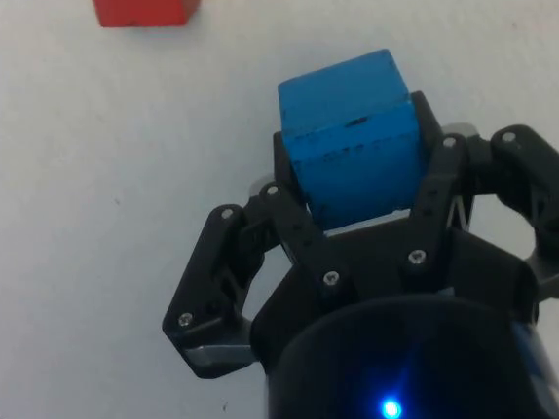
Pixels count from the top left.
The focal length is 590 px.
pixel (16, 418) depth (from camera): 61.7 cm.
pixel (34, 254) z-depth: 48.8 cm.
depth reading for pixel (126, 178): 44.1 cm.
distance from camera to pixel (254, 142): 41.6 cm.
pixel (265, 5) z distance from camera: 36.4 cm.
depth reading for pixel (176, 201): 44.9 cm.
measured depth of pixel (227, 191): 44.0 cm.
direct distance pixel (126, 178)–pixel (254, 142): 10.2 cm.
